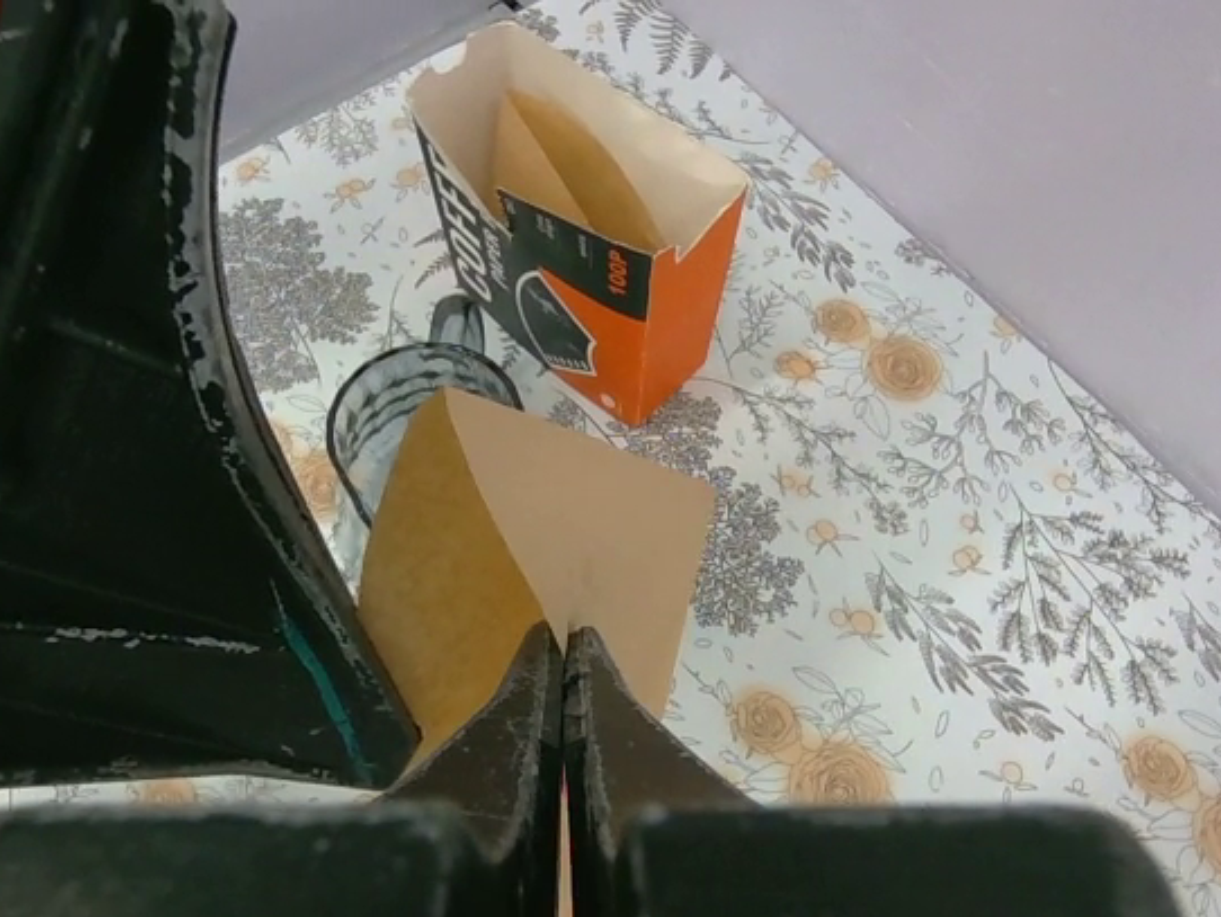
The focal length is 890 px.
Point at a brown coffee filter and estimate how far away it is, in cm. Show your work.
Pixel: (586, 167)
Edges: (563, 184), (608, 154)
Size in the image = √((608 − 563)² + (184 − 154)²) = 54 px
Real size ≈ 2.4 cm
Depth = focal length × real size / size in the image = 890 × 2.4 / 54 = 39.6 cm
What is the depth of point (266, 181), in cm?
50.6
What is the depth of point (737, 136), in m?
0.52
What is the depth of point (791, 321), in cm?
47.0
